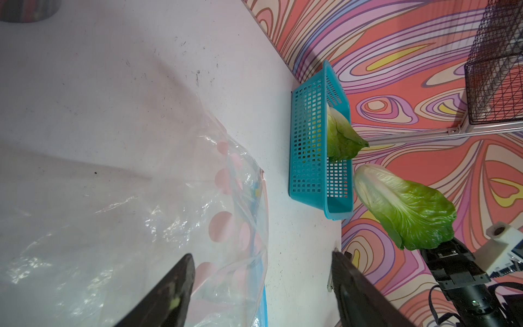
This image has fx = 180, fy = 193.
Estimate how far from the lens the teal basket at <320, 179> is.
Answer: ~15.4 inches
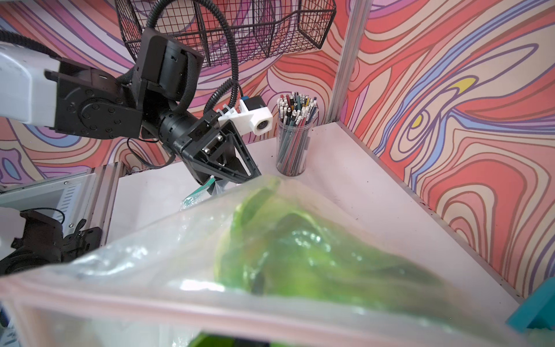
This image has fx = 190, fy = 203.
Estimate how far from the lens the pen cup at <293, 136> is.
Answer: ~17.7 inches
